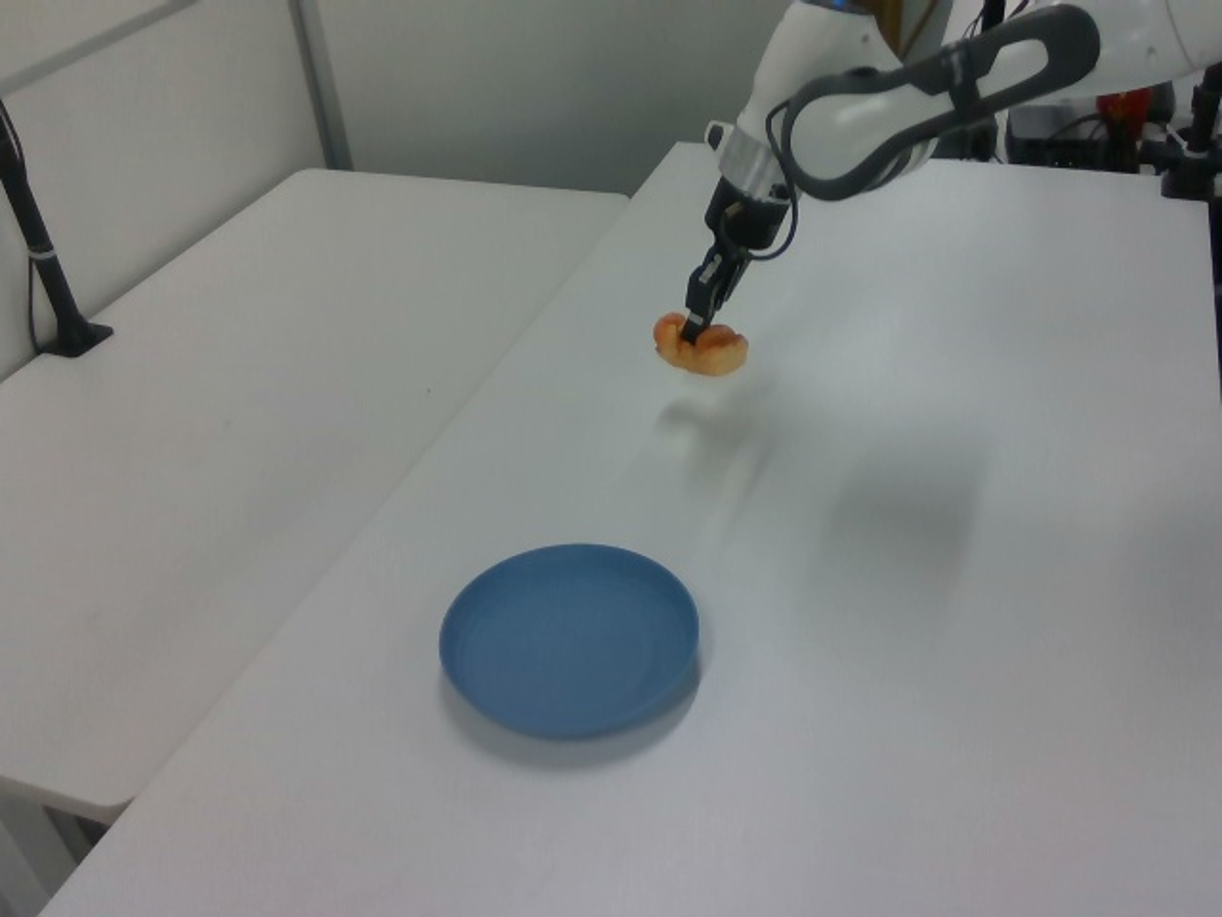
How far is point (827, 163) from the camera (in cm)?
97.5
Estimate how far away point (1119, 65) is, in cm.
89.5
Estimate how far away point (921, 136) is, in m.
0.94
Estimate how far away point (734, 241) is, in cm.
115.3
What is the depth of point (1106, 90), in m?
0.92
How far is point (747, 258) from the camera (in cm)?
120.2
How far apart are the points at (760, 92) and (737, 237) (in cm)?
14.0
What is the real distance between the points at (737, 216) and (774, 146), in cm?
8.0
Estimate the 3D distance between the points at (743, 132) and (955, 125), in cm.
23.3
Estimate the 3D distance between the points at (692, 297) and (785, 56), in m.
0.25
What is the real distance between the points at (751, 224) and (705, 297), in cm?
8.5
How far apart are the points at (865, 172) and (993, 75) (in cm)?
12.4
